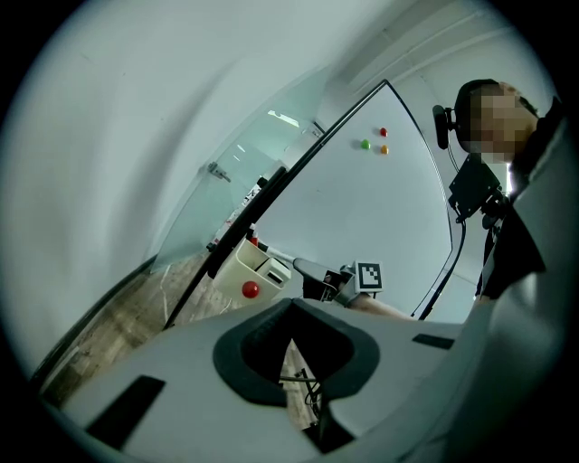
is the spot at (336, 268) further away than 0.2 metres from cam yes
is the red round knob at (250, 290) further away than 0.3 metres from cam no
is the spot at (259, 259) further away than 0.1 metres from cam yes
is the spot at (207, 309) further away than 0.43 metres from cam yes
is the spot at (251, 184) further away than 1.2 metres from cam yes
is the spot at (388, 164) further away than 0.2 metres from cam yes
Ranking the spot at (306, 232) and the spot at (176, 157) by distance from the camera, which comes out farther? the spot at (176, 157)
